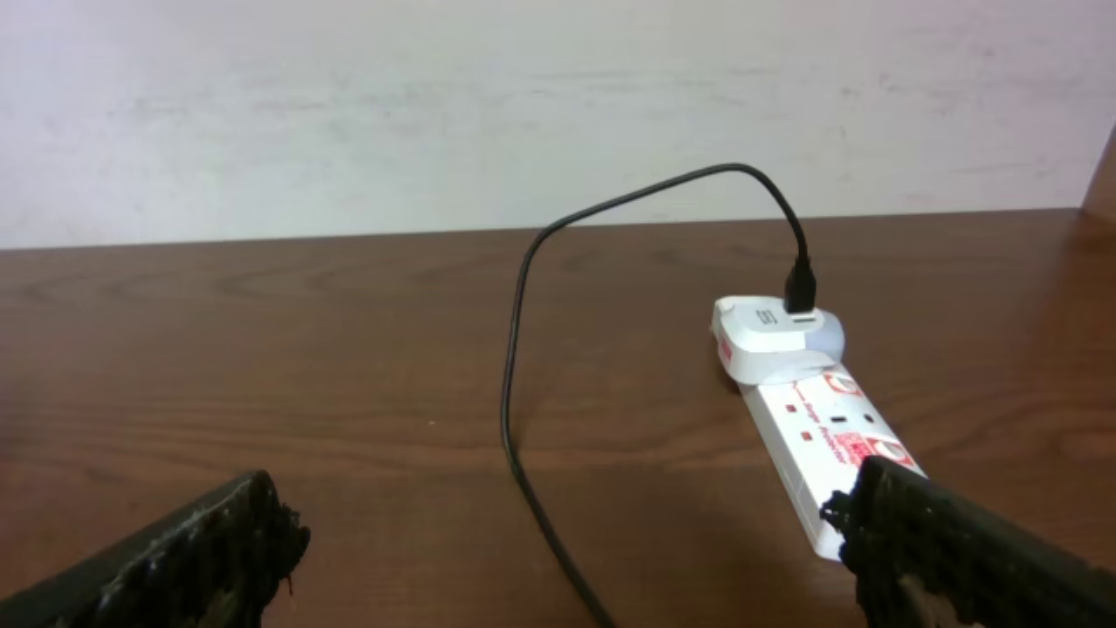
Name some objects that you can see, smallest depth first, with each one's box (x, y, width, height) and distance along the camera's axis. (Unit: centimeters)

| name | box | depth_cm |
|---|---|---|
| white power strip | [741, 365, 181, 195] | 30.4 |
| white USB charger | [711, 297, 211, 263] | 30.8 |
| black USB cable | [500, 164, 316, 464] | 33.7 |

